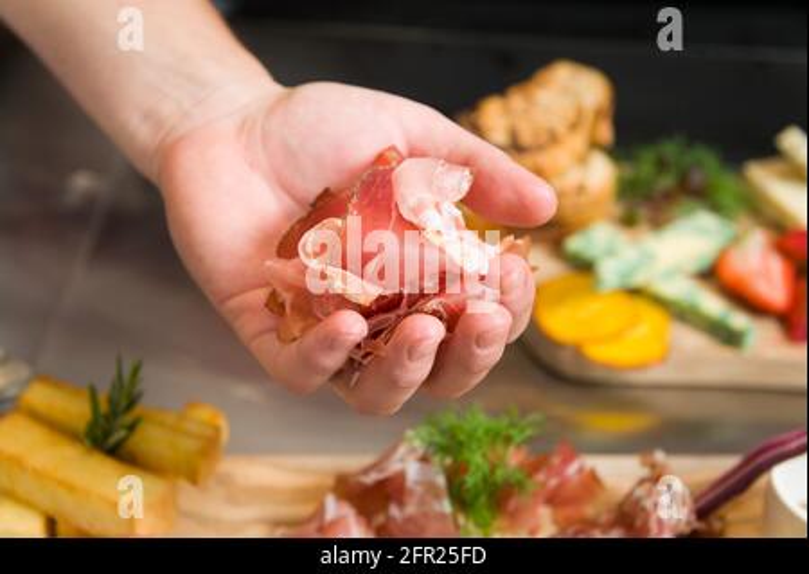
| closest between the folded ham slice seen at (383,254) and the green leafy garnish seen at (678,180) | folded ham slice |
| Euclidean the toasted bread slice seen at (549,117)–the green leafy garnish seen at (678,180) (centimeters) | 9.2 |
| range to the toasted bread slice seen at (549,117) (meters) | 1.058 |
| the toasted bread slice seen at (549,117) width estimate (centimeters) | 7.1 |
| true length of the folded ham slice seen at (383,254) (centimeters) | 9.0 |
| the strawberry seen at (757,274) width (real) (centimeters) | 3.0 |
